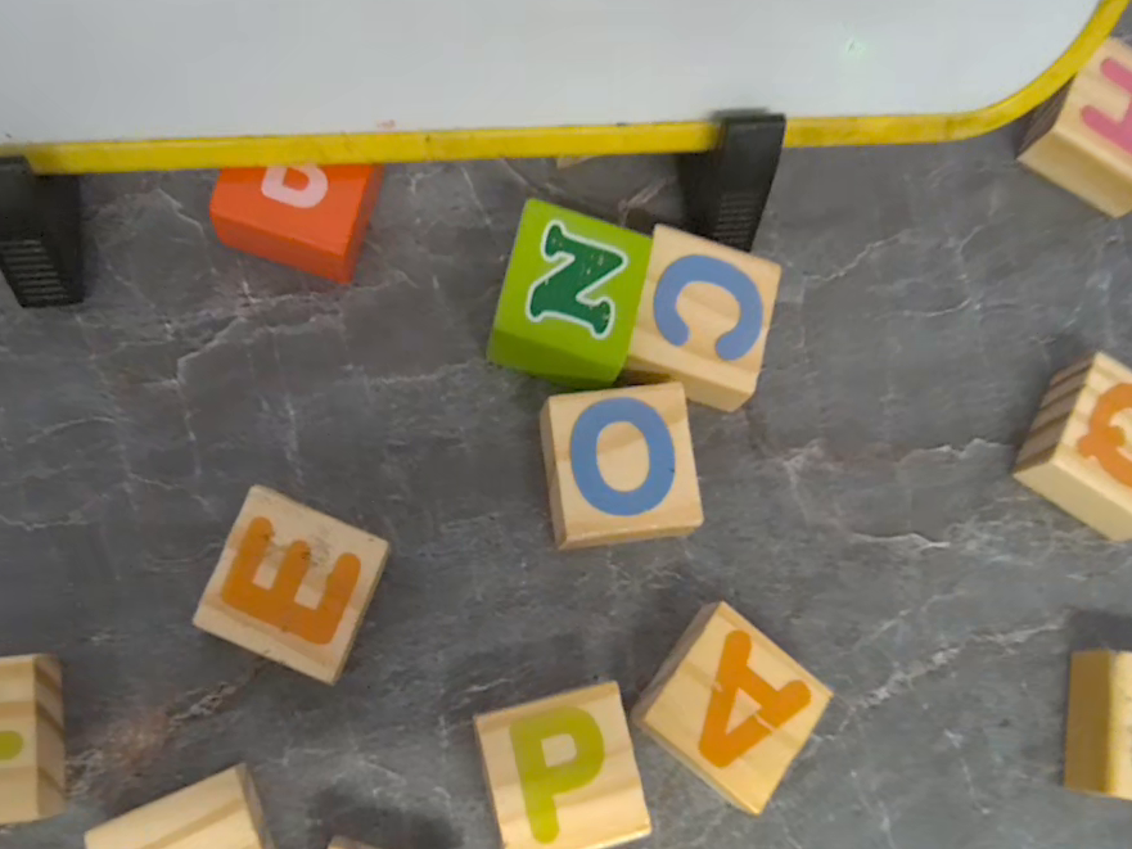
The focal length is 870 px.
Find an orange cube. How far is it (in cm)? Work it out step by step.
Location: (292, 216)
Edges: (218, 182), (365, 227)
Size in the image = √((365 - 218)² + (227 - 182)²) = 154 px
Real size ≈ 3.2 cm
Depth = focal length × real size / size in the image = 870 × 3.2 / 154 = 18.1 cm
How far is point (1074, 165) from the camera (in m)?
0.213
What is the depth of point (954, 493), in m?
0.206
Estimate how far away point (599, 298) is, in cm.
18.2
